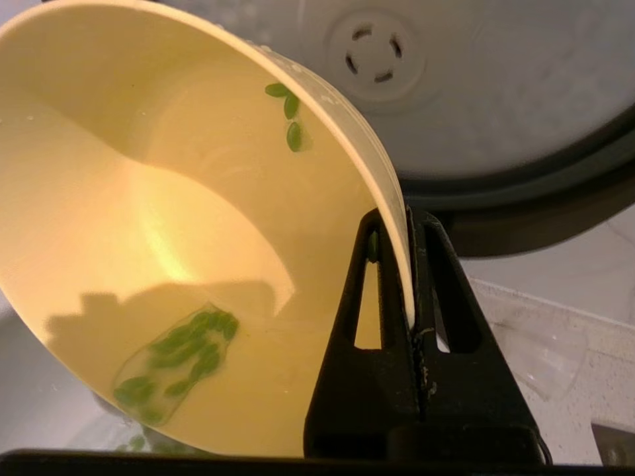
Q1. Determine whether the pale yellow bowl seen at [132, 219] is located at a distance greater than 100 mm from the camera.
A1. yes

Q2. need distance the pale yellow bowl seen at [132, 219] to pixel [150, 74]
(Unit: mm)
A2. about 71 mm

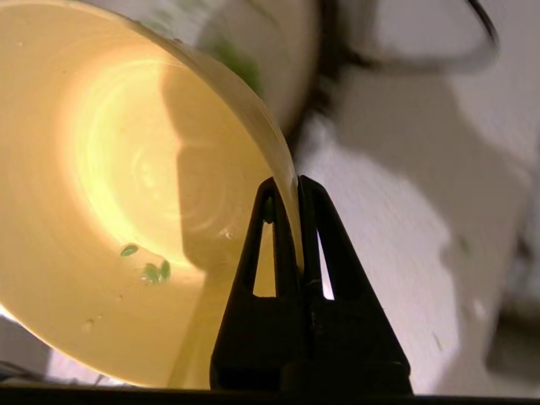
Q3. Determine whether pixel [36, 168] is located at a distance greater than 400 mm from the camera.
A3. no

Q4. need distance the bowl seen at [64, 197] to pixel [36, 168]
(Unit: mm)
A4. about 20 mm

